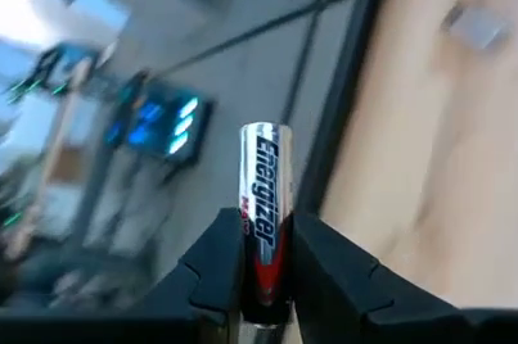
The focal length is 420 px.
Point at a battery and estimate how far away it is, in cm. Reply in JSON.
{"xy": [265, 200], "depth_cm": 10.1}
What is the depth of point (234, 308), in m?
0.069
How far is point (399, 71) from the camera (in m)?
0.363
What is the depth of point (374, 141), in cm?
35.9
